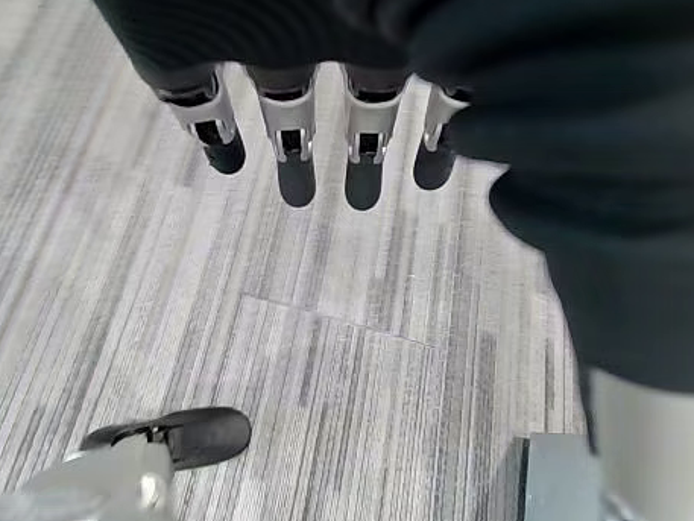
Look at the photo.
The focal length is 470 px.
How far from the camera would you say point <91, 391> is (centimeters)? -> About 54.6 cm from the camera.
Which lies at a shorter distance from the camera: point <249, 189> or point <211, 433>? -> Point <211, 433> is nearer the lens.
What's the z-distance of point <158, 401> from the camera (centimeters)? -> 56.1 cm, roughly.
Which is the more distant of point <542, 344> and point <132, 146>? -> I'd go with point <542, 344>.
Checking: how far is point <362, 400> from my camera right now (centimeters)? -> 64.0 cm from the camera.
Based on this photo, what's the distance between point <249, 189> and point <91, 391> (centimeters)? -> Best guess: 31.7 cm.
